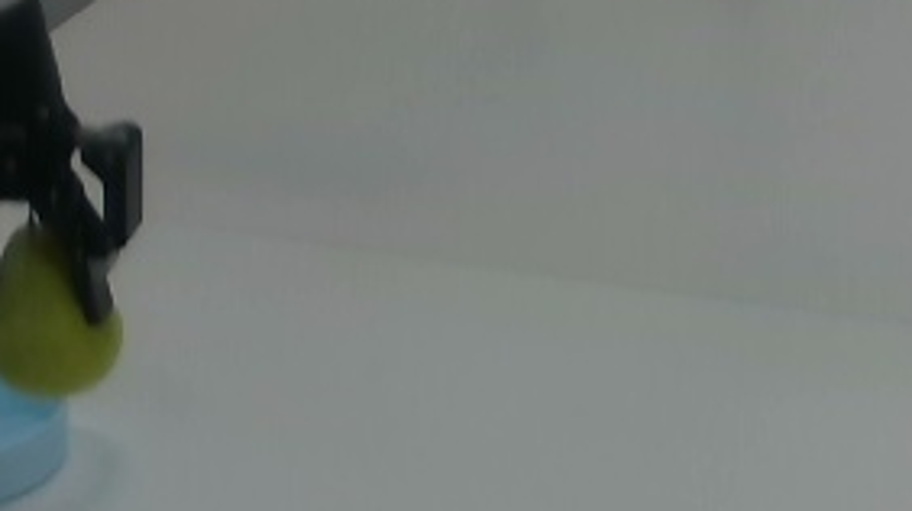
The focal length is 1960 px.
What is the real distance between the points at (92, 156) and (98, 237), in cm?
4.4
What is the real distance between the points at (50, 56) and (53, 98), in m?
0.020
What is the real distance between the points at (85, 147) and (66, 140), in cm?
1.0
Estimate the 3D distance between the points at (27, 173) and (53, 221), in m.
0.029
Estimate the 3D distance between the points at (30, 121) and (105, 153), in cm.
3.9
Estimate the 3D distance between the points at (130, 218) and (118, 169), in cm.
4.2
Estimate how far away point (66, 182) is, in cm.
98.1
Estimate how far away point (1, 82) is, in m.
0.910
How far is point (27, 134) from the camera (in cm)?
94.2
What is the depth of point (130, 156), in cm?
95.5
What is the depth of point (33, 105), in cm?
92.5
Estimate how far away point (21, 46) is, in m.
0.911
